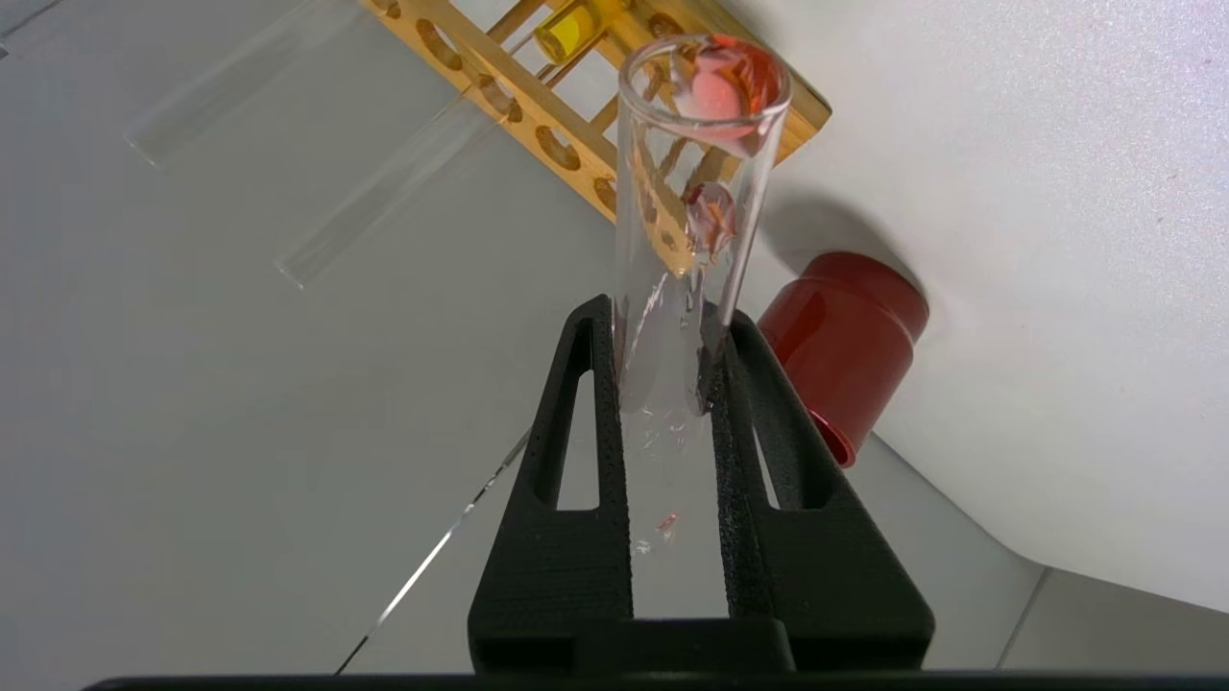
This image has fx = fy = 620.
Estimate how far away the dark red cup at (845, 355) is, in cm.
30.4
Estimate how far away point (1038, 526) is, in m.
0.439
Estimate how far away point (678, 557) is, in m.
0.452
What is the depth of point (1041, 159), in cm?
21.3
